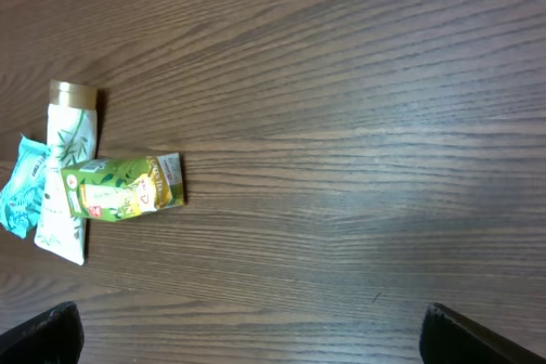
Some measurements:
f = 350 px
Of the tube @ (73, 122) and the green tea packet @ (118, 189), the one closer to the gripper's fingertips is the green tea packet.
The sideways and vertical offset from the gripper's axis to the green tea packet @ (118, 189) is 13.0 cm to the left and 6.8 cm down.
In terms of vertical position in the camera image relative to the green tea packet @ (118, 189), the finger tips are further down.
